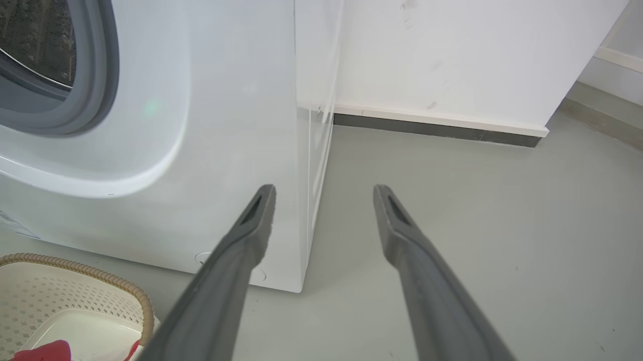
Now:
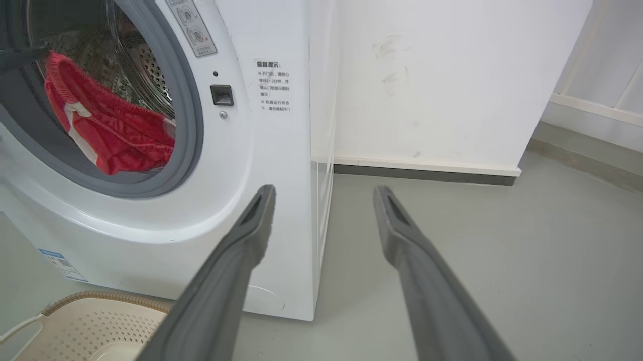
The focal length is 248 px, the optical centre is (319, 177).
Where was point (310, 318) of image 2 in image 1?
[298, 289]
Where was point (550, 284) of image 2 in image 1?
[573, 260]
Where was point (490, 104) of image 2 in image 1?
[530, 44]
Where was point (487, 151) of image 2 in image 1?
[516, 105]
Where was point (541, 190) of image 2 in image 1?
[566, 155]
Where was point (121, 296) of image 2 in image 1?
[58, 261]
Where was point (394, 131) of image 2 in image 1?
[408, 74]
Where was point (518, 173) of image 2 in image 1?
[545, 133]
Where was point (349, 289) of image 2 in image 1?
[344, 256]
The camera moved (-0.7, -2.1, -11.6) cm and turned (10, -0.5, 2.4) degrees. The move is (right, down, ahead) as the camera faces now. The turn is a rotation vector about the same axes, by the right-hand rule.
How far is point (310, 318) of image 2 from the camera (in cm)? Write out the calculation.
Same point in image 1: (298, 289)
Lens distortion: small
Corrected for the turn = (298, 289) rotated by (-10, 0.5, -2.4) degrees = (304, 347)
Disparity in y = 347 - 318 = 29 px
Pixels from centre = 347 - 177 = 170 px
Depth = (focal length × move down - pixels from centre × move ahead) / disparity = (248 × (-2.1) - 170 × (-11.6)) / 29 = (-520.8 - (-1972)) / 29 = 1451.2 / 29 = 50.0 cm
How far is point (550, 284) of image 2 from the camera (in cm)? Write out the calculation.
Same point in image 1: (573, 260)
Lens distortion: too large to triangulate
Depth by eye ≈ 58.4 cm
